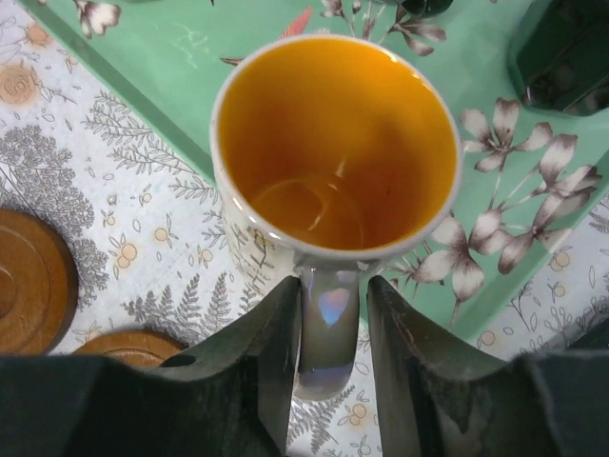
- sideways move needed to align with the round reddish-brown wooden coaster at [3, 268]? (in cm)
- 21.6 cm left, more or less.
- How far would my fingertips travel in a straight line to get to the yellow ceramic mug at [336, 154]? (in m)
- About 0.076 m straight-line.
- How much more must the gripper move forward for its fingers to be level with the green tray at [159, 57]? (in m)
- It's 0.184 m.
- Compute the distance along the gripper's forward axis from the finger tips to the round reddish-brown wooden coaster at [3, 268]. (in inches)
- Estimated 2.8 in.
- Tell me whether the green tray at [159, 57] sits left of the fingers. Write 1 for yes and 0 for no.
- 1
